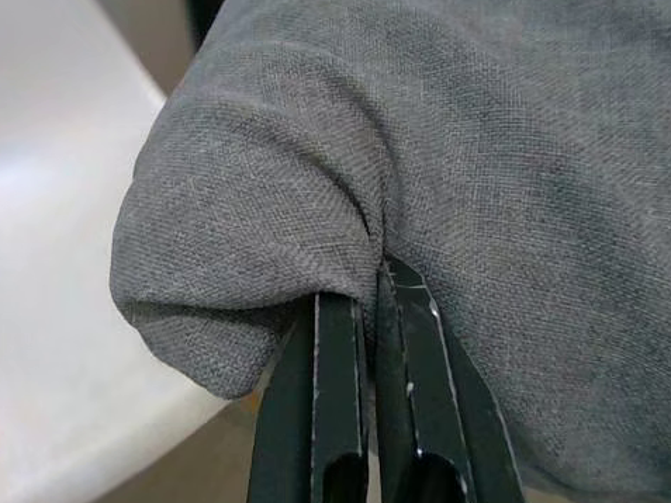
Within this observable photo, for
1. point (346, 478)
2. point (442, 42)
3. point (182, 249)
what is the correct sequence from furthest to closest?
point (442, 42)
point (182, 249)
point (346, 478)

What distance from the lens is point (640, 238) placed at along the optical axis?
0.097m

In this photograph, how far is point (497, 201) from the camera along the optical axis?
10.7cm

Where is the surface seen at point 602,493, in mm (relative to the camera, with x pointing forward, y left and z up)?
(100, -45, -41)

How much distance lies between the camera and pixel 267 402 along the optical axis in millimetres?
75

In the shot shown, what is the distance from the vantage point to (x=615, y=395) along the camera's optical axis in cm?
9.8

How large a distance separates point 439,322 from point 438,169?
0.036 metres

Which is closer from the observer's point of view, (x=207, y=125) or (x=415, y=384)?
(x=415, y=384)

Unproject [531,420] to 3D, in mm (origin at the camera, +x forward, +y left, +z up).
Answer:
(99, -33, -28)

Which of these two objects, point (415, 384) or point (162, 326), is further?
point (162, 326)

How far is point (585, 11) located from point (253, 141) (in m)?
0.081

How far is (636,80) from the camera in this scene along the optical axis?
115 millimetres

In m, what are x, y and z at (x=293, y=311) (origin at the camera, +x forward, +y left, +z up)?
(0.100, 0.007, -0.010)

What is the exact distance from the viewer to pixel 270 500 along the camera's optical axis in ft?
0.213

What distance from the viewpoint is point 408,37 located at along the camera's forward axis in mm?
119

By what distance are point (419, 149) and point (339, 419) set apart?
0.057 metres

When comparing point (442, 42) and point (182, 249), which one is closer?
point (182, 249)

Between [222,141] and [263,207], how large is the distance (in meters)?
0.016

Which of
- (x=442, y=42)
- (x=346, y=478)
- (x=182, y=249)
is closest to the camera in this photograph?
(x=346, y=478)

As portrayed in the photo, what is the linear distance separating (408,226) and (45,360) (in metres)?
0.480

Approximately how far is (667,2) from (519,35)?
0.100 feet

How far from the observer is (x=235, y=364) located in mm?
97

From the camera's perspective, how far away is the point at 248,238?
0.304ft
